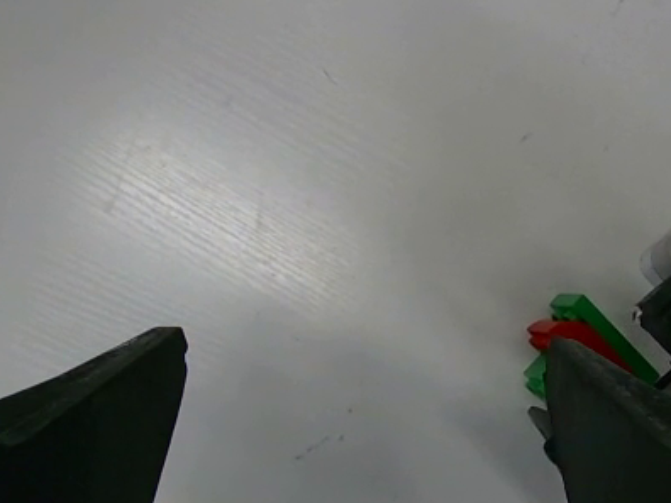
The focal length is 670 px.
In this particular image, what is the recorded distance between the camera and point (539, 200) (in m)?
0.37

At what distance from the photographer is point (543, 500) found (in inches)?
14.24

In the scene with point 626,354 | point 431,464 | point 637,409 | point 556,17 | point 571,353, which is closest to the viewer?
point 637,409

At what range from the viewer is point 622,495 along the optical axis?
9.6 centimetres

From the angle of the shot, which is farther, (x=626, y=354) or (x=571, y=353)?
(x=626, y=354)

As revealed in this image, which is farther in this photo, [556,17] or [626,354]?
[556,17]

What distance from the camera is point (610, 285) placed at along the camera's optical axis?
374 millimetres

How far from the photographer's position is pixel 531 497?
0.36m

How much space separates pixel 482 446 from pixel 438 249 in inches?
4.41

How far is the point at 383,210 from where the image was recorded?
14.41 inches

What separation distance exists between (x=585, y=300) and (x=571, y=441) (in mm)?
239

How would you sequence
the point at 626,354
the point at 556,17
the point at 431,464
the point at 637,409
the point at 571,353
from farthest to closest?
1. the point at 556,17
2. the point at 431,464
3. the point at 626,354
4. the point at 571,353
5. the point at 637,409

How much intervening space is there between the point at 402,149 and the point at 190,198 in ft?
0.38

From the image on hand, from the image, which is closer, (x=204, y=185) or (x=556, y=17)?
(x=204, y=185)

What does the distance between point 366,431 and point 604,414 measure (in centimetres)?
26.3

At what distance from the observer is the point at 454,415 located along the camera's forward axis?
0.36m

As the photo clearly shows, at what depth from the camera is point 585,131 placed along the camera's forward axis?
380 millimetres

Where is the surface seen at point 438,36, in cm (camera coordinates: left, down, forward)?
(-5.8, -12.1, 37.6)

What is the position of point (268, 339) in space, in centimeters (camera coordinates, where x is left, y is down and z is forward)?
(3.5, 4.7, 35.6)

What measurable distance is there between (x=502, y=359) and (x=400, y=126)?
142 millimetres

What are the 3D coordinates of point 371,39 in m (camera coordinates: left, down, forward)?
(-0.021, -0.117, 0.373)

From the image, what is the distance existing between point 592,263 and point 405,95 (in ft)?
0.47

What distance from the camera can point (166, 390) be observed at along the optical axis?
0.467ft
